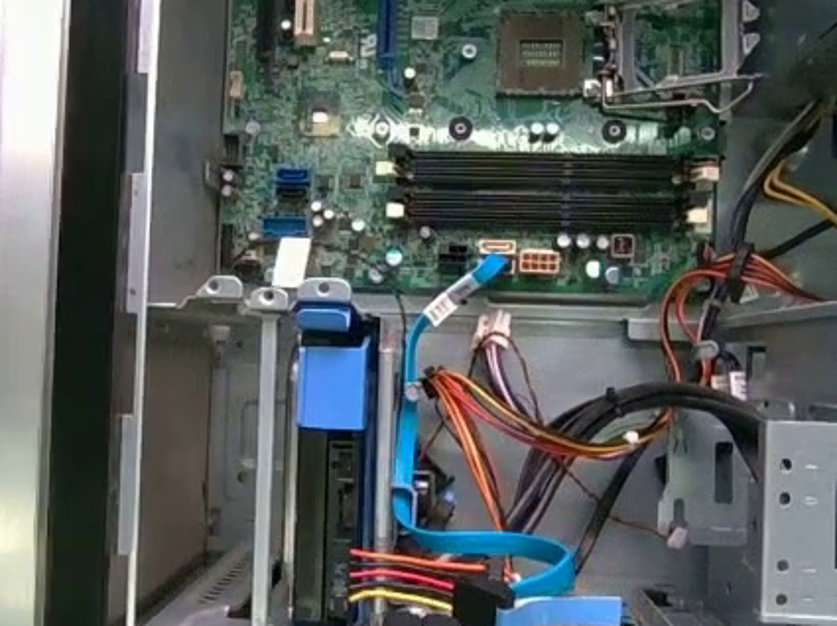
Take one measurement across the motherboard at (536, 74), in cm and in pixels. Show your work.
Real size ≈ 24.6 cm
Edges: (227, 64), (740, 81)
Size in pixels = √((740 - 227)² + (81 - 64)²) = 513 px
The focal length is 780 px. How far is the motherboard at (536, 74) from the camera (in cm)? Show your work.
Distance = focal length · real size / size in pixels = 780 · 24.6 / 513 = 37.4 cm
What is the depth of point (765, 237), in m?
0.378
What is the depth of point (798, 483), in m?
0.229
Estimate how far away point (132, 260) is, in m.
0.244
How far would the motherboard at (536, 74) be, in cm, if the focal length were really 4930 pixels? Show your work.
Distance = focal length · real size / size in pixels = 4930 · 24.6 / 513 = 236.4 cm
